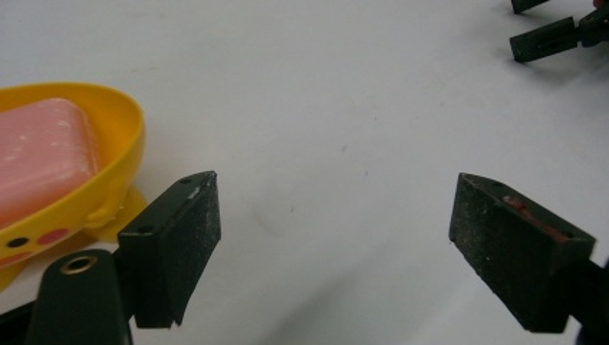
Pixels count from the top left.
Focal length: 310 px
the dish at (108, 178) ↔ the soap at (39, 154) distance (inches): 1.1
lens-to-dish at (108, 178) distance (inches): 4.7
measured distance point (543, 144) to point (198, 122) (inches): 9.2
